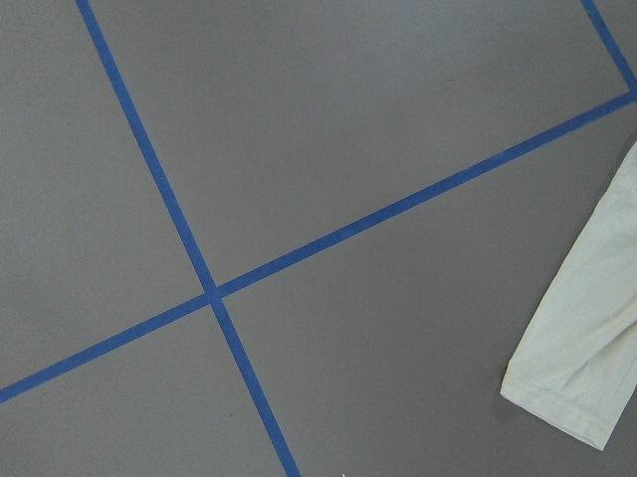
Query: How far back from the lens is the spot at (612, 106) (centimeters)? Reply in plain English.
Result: The estimated depth of the spot at (612, 106) from the camera is 39.4 centimetres.
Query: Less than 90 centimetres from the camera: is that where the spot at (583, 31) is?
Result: yes
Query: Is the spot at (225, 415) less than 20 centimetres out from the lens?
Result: no
